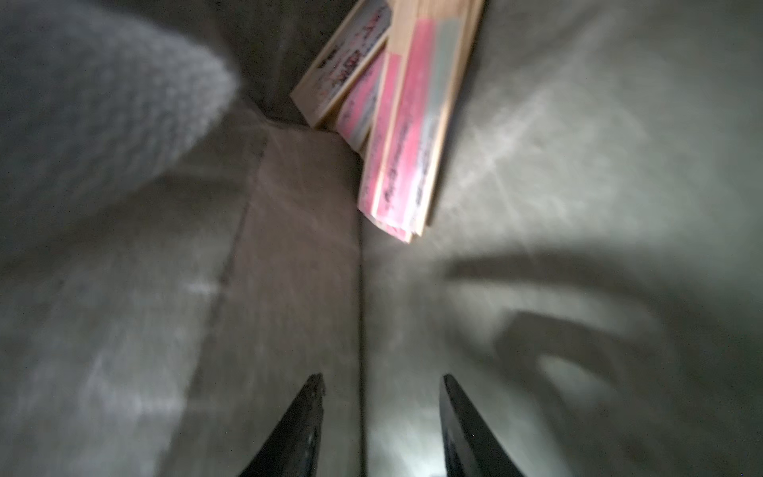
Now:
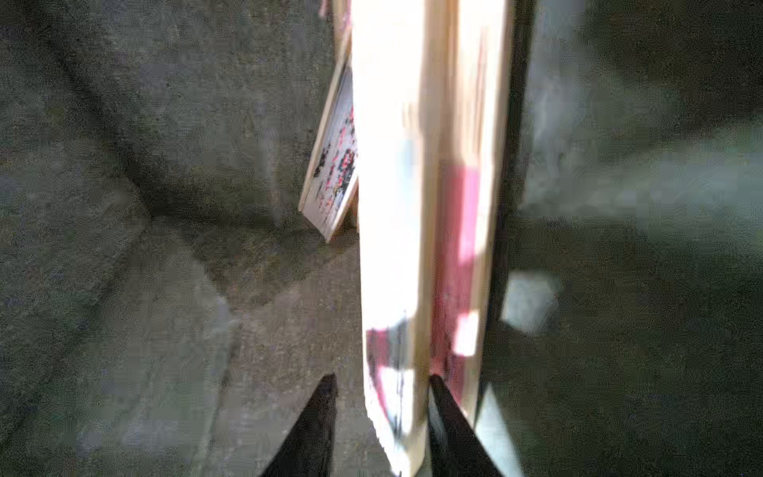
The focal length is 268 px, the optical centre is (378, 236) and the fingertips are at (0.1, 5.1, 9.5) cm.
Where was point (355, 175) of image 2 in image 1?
[356, 72]
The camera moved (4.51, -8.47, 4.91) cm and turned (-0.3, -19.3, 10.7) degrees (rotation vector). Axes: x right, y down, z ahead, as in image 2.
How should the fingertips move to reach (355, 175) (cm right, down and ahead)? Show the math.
Same point in image 1: (356, 72)
Lens distortion: small, but non-square pixels can throw off triangulation
Depth ≈ 15.5 cm
Right of the camera ≈ -1.4 cm
Down from the camera ≈ -3.3 cm
Offset = (right, down, depth) - fingertips = (-1.4, -3.3, 15.5) - (0.1, 5.1, 9.5) = (-1.5, -8.4, 6.0) cm
Would the fingertips close on that exact spot? no
